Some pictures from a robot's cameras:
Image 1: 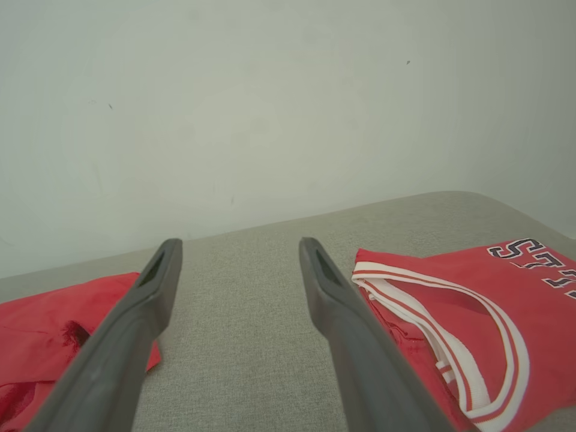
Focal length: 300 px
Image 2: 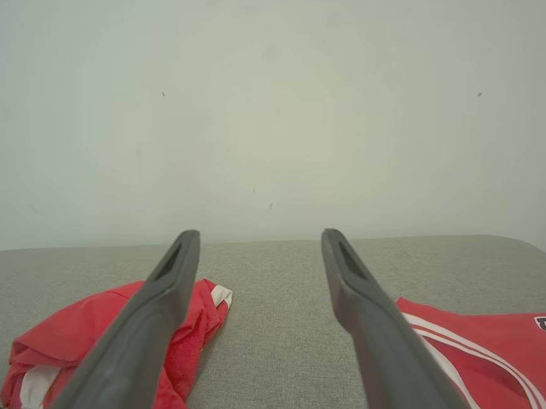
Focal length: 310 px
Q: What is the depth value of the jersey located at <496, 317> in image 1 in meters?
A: 0.246 m
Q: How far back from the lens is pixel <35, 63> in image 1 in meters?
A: 0.471 m
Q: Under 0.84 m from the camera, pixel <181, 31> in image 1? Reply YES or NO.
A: YES
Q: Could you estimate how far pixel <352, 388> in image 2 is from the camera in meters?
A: 0.261 m
